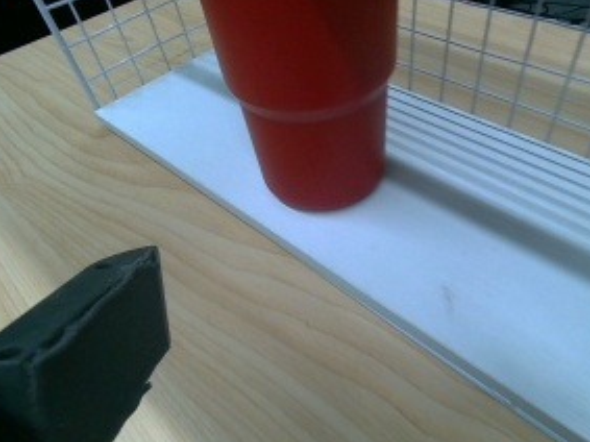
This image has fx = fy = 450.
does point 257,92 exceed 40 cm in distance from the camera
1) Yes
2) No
2)
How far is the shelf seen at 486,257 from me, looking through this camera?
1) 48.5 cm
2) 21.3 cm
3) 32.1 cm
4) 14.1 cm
2)
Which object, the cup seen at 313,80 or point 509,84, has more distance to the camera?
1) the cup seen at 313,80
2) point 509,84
2)
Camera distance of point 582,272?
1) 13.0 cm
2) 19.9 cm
2)
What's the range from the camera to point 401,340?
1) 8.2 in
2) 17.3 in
1)
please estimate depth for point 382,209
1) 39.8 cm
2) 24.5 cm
2)
